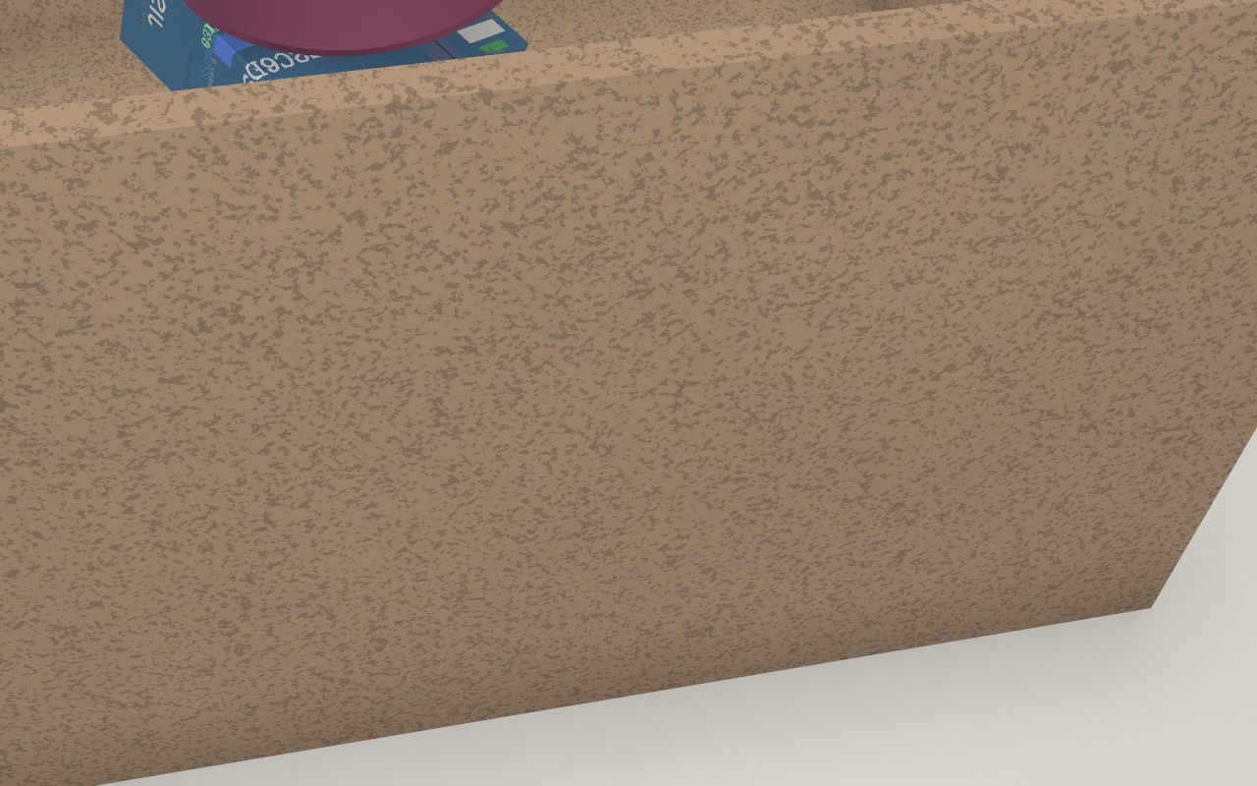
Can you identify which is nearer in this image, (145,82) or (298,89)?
(298,89)

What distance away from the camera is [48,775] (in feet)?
1.306

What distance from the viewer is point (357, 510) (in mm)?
330

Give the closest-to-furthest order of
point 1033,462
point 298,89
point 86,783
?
point 298,89 → point 1033,462 → point 86,783

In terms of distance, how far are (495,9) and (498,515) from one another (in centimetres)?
29.5

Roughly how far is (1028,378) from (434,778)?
0.184 meters

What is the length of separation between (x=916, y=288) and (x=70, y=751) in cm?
23.5

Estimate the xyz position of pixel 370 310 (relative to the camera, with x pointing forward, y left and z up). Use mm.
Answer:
(281, 45, 14)

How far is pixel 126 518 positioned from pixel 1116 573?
25.3 centimetres

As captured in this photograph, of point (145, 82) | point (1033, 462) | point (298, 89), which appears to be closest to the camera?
point (298, 89)

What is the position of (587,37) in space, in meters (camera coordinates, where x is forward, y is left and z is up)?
(0.576, 0.015, 0.128)

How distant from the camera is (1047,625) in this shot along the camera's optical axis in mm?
441

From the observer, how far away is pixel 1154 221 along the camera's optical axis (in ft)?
0.996

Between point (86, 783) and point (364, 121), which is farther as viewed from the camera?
point (86, 783)

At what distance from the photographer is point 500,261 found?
0.277m

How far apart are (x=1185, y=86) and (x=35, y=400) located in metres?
0.208

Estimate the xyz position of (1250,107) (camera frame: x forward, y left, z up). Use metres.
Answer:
(0.283, -0.110, 0.051)

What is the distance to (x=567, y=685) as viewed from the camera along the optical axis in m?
0.413

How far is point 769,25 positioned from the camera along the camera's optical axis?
25.6cm

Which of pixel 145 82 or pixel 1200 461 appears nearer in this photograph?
pixel 1200 461

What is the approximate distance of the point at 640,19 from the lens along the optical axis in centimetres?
58.3

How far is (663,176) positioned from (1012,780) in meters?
0.221

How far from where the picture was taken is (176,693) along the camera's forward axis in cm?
37.7
